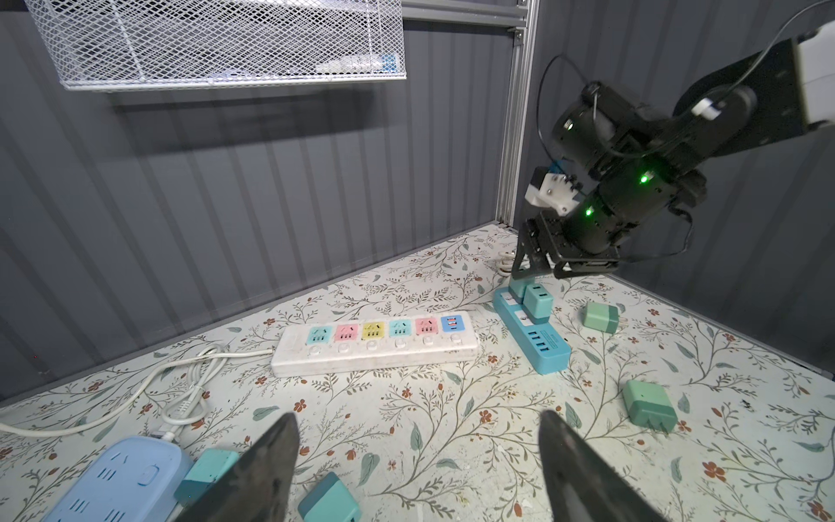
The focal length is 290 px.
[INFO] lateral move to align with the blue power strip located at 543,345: Right: 184 mm
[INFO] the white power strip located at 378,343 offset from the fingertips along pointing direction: 279 mm
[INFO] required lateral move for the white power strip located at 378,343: Left
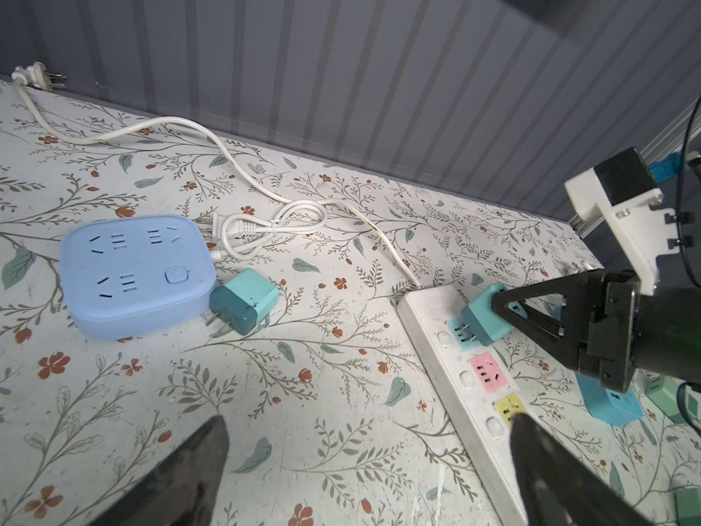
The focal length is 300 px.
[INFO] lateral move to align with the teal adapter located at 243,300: Left: 105 mm
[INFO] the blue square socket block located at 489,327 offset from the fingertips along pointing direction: 162 mm
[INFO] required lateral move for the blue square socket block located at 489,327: Right
